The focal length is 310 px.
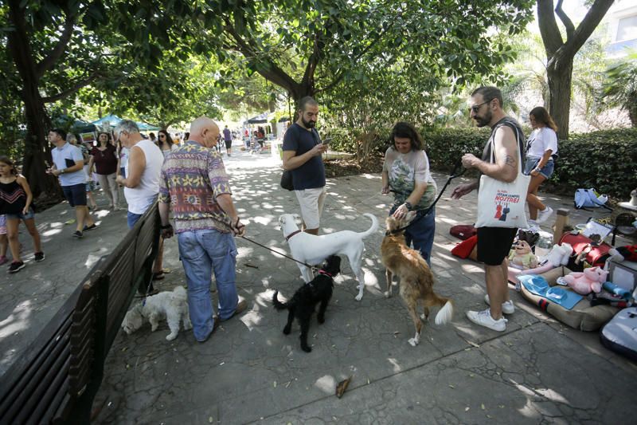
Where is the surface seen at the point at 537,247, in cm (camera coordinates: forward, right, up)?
(413, 294, -47)

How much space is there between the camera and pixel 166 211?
2.92 metres

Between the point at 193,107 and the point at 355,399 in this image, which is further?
the point at 193,107

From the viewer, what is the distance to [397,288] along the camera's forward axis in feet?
11.9

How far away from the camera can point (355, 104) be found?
10.2 m

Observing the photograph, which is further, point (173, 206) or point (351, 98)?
point (351, 98)

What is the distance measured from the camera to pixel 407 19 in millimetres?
5750

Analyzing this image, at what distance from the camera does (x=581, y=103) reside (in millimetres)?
15047

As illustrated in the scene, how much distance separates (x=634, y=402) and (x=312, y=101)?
12.1 feet

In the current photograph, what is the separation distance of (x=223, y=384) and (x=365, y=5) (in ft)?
23.2

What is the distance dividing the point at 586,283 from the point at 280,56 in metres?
7.40

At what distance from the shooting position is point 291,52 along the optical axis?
40.5 ft

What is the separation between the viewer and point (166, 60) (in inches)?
296

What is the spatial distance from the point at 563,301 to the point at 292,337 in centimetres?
264

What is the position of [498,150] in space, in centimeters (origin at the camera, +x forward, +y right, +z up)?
(242, 141, 49)

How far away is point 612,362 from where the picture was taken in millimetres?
2459

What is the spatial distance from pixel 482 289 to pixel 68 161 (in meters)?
6.89

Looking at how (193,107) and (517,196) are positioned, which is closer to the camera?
(517,196)

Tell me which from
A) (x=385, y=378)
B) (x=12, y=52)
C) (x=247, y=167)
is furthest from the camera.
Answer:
(x=247, y=167)

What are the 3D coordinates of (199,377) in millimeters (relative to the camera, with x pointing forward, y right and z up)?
(2496, -967, -1339)

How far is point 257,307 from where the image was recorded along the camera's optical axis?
3400 mm

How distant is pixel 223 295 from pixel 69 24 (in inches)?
271

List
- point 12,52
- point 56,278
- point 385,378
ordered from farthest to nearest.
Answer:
1. point 12,52
2. point 56,278
3. point 385,378
